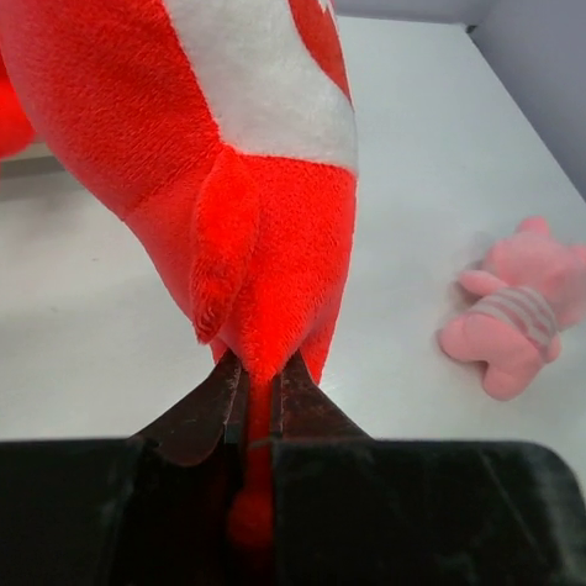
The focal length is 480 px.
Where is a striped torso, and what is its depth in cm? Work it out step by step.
Position in the image: (519, 307)
Edge pixels: (492, 295), (556, 332)
Span in the image = sqrt((556 - 492)^2 + (332 - 295)^2) = 74 px
Real span: about 6.9 cm
Depth = focal length * real span / span in the image = 480 * 6.9 / 74 = 44.8 cm
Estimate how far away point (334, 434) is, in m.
0.077
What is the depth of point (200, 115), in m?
0.110
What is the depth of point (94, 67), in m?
0.105
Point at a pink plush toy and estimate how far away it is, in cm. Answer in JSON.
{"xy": [531, 284], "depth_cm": 47.1}
